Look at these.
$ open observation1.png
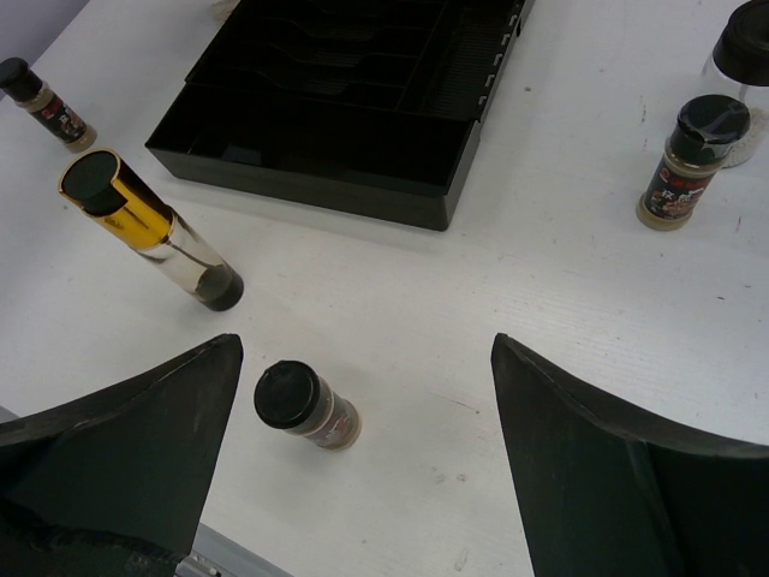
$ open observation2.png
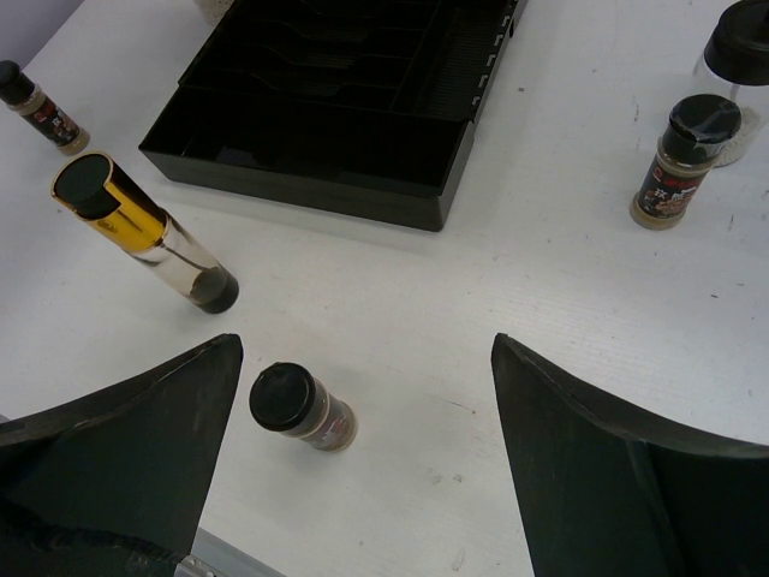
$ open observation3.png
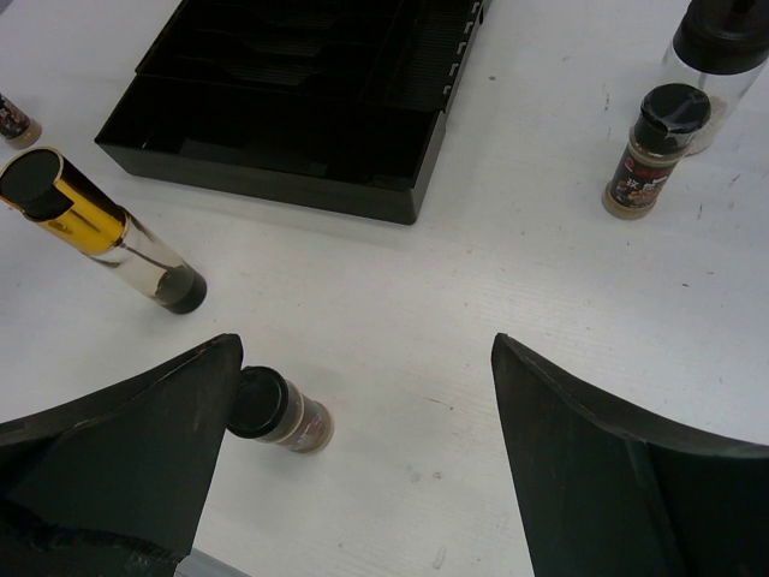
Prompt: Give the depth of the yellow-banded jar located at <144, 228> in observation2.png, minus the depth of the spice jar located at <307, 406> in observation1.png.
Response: 5.3 centimeters

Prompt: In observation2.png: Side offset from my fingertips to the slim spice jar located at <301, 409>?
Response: 4.2 centimeters to the left

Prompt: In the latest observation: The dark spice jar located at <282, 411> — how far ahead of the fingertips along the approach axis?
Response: 3.3 centimeters

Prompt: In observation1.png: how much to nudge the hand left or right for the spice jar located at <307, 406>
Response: 3.9 centimeters to the left

